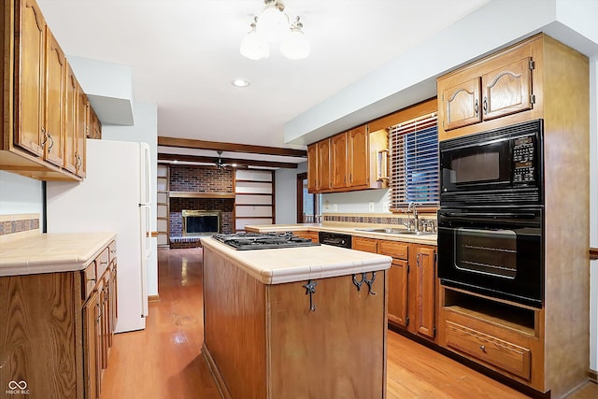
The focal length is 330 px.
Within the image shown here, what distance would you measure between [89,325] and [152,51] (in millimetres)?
2076

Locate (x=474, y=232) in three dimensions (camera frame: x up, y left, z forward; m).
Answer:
(-0.21, -1.15, 2.19)

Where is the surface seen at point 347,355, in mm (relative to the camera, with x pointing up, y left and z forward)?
(-672, -207, 1442)

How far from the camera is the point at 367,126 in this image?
3719 millimetres

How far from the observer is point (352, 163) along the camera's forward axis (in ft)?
13.0

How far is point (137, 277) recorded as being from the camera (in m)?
2.96

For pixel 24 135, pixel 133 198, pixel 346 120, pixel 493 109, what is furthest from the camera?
pixel 346 120

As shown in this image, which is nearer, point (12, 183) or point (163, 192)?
point (12, 183)

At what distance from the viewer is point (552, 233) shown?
6.14 feet

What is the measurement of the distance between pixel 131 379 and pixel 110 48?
7.83 ft

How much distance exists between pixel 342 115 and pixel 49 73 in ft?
8.19

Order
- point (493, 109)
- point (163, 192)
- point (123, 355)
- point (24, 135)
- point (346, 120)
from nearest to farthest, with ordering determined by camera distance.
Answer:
point (24, 135), point (493, 109), point (123, 355), point (346, 120), point (163, 192)

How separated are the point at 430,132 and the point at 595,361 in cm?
209

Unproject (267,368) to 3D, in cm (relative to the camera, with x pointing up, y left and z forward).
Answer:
(-64, 12, 127)

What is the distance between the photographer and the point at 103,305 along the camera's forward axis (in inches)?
76.5

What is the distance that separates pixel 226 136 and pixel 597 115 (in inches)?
190

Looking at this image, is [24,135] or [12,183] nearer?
[24,135]

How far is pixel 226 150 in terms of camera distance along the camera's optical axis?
6.24 m

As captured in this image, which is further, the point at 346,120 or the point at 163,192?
the point at 163,192

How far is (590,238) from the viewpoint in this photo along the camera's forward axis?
211 centimetres

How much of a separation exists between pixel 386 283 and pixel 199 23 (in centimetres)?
203

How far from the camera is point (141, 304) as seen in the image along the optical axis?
9.80 feet

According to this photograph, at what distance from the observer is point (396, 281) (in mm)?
2818
